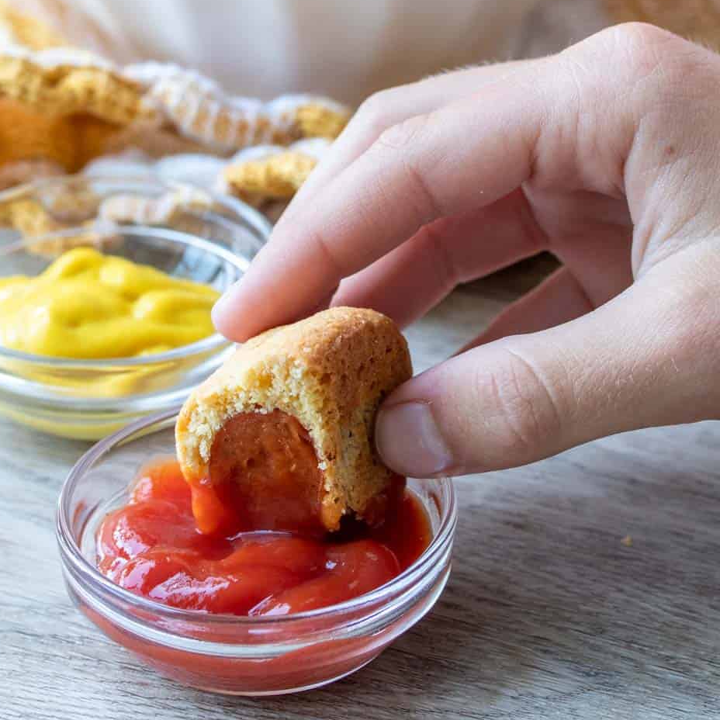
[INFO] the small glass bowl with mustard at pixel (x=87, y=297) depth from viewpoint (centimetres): 53.7
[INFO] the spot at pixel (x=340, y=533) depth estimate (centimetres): 46.7
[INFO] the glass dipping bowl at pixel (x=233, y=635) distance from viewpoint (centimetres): 44.3
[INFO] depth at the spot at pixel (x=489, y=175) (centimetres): 48.1
